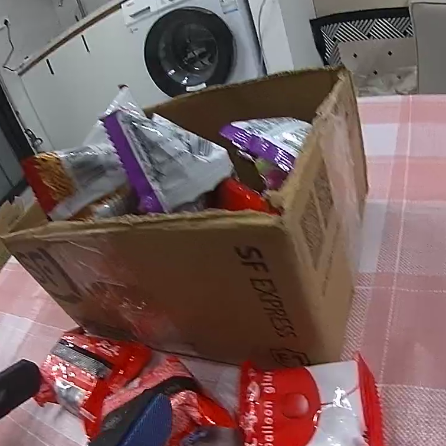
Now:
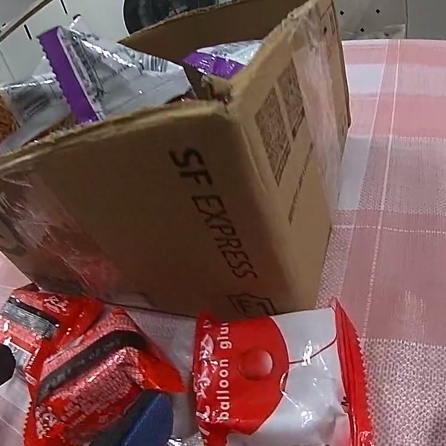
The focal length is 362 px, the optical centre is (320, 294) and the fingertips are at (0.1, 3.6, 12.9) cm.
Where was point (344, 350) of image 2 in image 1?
[365, 393]
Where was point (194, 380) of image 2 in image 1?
[241, 417]
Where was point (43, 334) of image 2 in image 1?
[96, 374]
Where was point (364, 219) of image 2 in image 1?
[381, 280]
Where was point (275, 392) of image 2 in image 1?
[309, 428]
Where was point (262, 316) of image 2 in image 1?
[298, 366]
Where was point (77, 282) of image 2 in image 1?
[129, 330]
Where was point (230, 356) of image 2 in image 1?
[273, 399]
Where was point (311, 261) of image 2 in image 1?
[338, 320]
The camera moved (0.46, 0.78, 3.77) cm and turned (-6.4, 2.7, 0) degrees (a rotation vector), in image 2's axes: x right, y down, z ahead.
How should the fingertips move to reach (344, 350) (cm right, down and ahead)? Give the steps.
Match in image 1: (365, 393)
Lens distortion: small
With the camera's turn undone = (365, 393) rotated by (6.4, -2.7, 0) degrees = (347, 350)
Parallax in x = 347 − 344 = 3 px, too small to triangulate
Depth ≈ 14.7 cm
Right of the camera = (x − centre x) × depth / focal length = (344 − 320) × 14.7 / 362 = 1.0 cm
Down from the camera = (y − centre y) × depth / focal length = (350 − 294) × 14.7 / 362 = 2.3 cm
Offset = (right, down, depth) − fingertips = (1.0, 2.3, 14.7) − (0.1, 3.6, 12.9) = (0.9, -1.3, 1.8) cm
Between the fingers? no
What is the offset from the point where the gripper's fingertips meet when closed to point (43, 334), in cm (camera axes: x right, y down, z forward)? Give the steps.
Match in image 1: (96, 374)
Lens distortion: too large to triangulate
Depth ≈ 17.3 cm
Right of the camera ≈ -17.0 cm
Down from the camera ≈ 2.5 cm
Offset = (right, down, depth) − fingertips = (-17.0, 2.5, 17.3) − (0.1, 3.6, 12.9) = (-17.1, -1.1, 4.4) cm
Between the fingers? no
